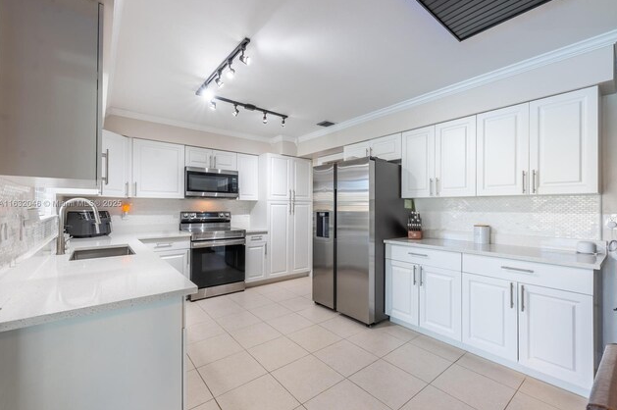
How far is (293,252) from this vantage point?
471 cm

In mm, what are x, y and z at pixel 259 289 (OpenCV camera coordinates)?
(-756, 1311, 4151)

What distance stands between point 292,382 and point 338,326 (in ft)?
3.41

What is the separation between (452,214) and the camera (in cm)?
306

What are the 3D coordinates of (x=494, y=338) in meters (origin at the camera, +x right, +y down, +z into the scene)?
(1.52, 1.09, 2.18)

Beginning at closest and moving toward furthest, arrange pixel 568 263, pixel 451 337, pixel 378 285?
1. pixel 568 263
2. pixel 451 337
3. pixel 378 285

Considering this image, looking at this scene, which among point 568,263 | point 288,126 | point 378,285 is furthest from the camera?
point 288,126

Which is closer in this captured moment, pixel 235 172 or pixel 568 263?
pixel 568 263

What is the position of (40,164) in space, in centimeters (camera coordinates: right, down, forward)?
(-105, -16, 105)

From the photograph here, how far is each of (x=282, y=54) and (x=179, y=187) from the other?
8.30 ft

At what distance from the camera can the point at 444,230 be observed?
3.12 metres

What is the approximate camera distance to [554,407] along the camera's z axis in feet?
5.63

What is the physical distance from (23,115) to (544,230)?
3570 mm

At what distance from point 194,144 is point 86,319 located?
3399 mm

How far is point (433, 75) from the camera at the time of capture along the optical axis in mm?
2494

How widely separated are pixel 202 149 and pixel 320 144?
183 cm

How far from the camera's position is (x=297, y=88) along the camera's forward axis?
111 inches

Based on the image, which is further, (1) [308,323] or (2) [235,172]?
(2) [235,172]

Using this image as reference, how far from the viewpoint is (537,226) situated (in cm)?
247

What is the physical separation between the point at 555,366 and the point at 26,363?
2.95m

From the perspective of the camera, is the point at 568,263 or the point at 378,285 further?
the point at 378,285

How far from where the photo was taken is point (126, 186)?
3416mm

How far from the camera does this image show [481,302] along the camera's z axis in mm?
2266
